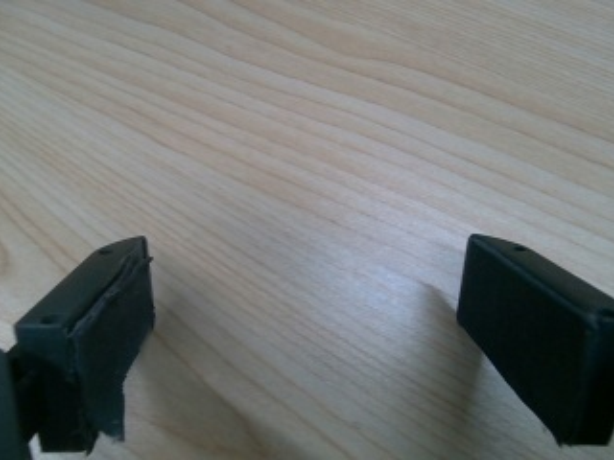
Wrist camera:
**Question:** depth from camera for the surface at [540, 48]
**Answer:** 161 mm.

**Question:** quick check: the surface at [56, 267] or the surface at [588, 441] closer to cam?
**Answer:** The surface at [588, 441].

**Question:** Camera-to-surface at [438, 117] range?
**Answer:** 141 mm.

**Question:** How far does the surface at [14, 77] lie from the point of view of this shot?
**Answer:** 137 mm.

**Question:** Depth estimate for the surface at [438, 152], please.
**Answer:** 135 mm.

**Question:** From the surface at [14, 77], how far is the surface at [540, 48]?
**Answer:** 190 mm.

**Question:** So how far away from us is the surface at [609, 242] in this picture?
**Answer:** 124 mm.

